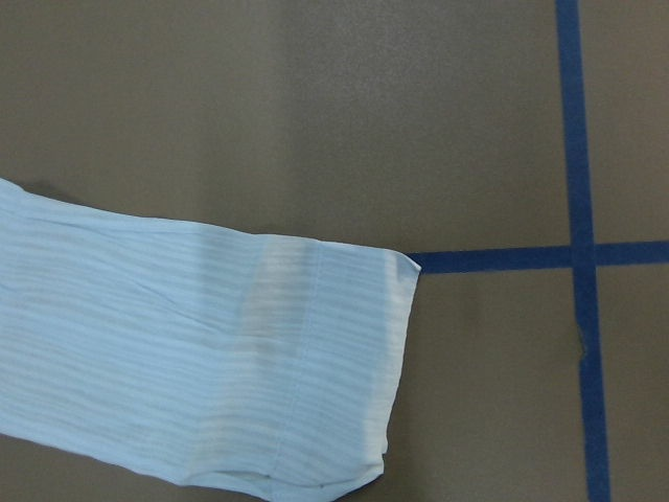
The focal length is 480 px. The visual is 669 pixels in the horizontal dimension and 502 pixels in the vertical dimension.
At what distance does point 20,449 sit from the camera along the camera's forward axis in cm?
24.3

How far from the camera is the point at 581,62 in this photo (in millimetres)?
221

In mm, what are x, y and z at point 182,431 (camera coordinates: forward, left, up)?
(229, 73, -86)

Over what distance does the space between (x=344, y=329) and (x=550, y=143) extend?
0.417ft

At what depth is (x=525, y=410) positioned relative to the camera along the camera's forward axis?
22.0cm

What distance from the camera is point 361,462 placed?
0.706 feet

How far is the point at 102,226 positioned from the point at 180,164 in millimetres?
49

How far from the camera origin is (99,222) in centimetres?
23.9

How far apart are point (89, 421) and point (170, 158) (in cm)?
13.5

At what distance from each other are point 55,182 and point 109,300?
0.219ft

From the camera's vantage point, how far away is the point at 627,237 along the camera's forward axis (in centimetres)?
21.7

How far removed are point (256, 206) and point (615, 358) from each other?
0.585ft

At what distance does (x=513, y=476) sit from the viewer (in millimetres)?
219

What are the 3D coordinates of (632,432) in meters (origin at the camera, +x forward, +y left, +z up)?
(0.215, -0.132, -0.082)

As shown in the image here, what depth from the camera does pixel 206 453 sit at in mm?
228

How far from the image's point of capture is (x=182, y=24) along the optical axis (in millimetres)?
240

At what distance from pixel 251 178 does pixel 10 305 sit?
137mm

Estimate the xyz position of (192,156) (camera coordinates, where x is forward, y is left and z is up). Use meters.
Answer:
(0.237, 0.070, 0.046)
